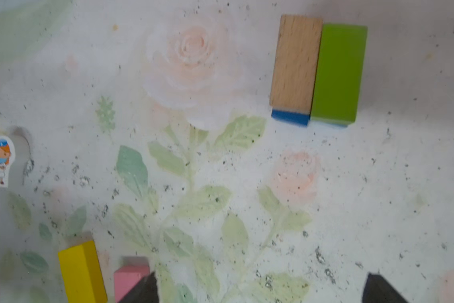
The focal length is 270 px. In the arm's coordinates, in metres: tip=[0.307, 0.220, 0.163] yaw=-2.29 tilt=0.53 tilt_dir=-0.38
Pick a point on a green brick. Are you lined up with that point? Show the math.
Green brick: pixel (339, 71)
Going straight down, the gripper lands at: (290, 201)
Offset right in the picture ≈ 0.038 m
Offset up in the picture ≈ 0.093 m
Picture right, in the arm's axes = (cos(yaw), sin(yaw)) = (cos(-2.29), sin(-2.29)) = (-0.659, -0.752)
Picture up, in the arm's axes = (-sin(yaw), cos(yaw)) = (0.752, -0.659)
Move = offset right × picture right + offset up × picture up = 0.038 × (-0.659, -0.752) + 0.093 × (0.752, -0.659) = (0.045, -0.090) m
New position = tip + move = (0.307, 0.220) + (0.045, -0.090) = (0.352, 0.130) m
Distance to move = √(0.045² + (-0.090)²) = 0.101 m
Lined up (within 0.02 m)? 0.101 ≥ 0.02, so no
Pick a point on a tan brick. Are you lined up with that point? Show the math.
Tan brick: pixel (295, 62)
Going straight down, the gripper lands at: (290, 201)
Offset right in the picture ≈ 0.009 m
Offset up in the picture ≈ 0.101 m
Picture right, in the arm's axes = (cos(yaw), sin(yaw)) = (cos(-2.29), sin(-2.29)) = (-0.659, -0.752)
Picture up, in the arm's axes = (-sin(yaw), cos(yaw)) = (0.752, -0.659)
Move = offset right × picture right + offset up × picture up = 0.009 × (-0.659, -0.752) + 0.101 × (0.752, -0.659) = (0.070, -0.073) m
New position = tip + move = (0.307, 0.220) + (0.070, -0.073) = (0.377, 0.147) m
Distance to move = √(0.070² + (-0.073)²) = 0.101 m
Lined up (within 0.02 m)? 0.101 ≥ 0.02, so no
